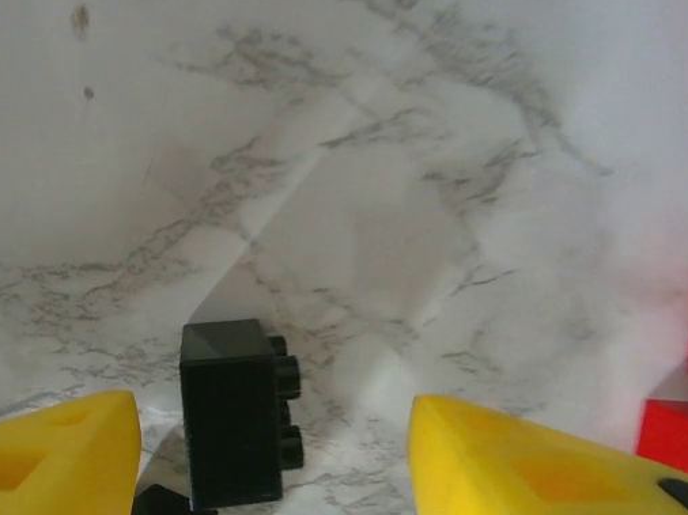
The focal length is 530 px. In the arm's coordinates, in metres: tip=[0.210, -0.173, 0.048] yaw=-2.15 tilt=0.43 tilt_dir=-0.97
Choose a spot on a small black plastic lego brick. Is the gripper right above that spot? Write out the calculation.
Small black plastic lego brick: at (238, 371)
Where the gripper would land: (266, 398)
Gap right in the image ≈ -0.006 m
Gap up in the image ≈ 0.006 m
Image right, in the arm's axes = (cos(yaw), sin(yaw)) = (cos(-2.15), sin(-2.15)) = (-0.547, -0.837)
Image up, in the arm's axes = (-sin(yaw), cos(yaw)) = (0.837, -0.547)
Move = gap right · image right + gap up · image up = -0.006 · (-0.547, -0.837) + 0.006 · (0.837, -0.547) = (0.008, 0.002) m
New position = tip + move = (0.210, -0.173) + (0.008, 0.002) = (0.218, -0.171) m
Distance to move = √(0.008² + 0.002²) = 0.008 m
Lined up (within 0.02 m)? 0.008 < 0.02, so yes
